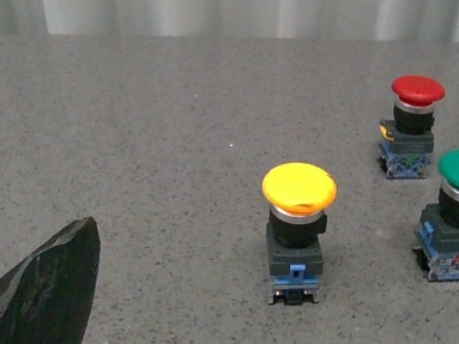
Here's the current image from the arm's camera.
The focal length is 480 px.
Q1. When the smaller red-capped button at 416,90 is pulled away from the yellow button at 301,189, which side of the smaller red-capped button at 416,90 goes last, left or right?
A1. Left.

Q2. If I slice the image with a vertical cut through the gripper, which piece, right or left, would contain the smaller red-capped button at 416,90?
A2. Right.

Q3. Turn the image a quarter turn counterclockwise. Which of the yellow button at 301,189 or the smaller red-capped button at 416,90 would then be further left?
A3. The smaller red-capped button.

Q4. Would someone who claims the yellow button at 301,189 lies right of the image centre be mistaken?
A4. No.

